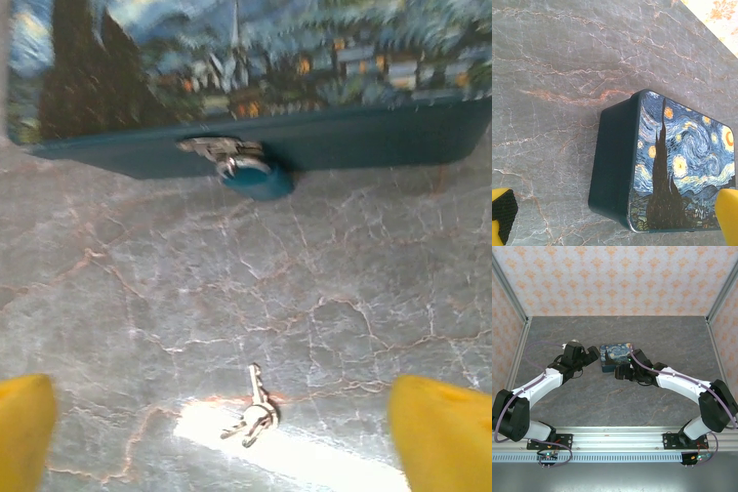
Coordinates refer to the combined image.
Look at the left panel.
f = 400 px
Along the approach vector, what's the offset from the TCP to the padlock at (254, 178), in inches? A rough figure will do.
Roughly 4 inches.
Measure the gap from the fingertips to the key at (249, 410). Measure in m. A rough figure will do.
Roughly 0.11 meters.
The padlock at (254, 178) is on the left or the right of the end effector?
Right.
